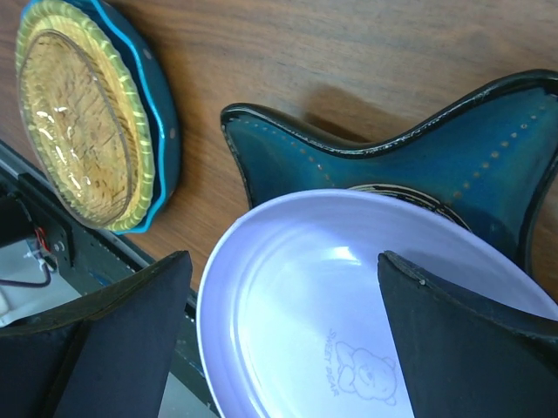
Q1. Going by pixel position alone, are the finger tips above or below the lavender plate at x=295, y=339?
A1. above

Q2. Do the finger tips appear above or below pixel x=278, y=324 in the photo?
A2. above

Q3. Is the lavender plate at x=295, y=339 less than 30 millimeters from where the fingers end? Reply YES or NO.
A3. NO

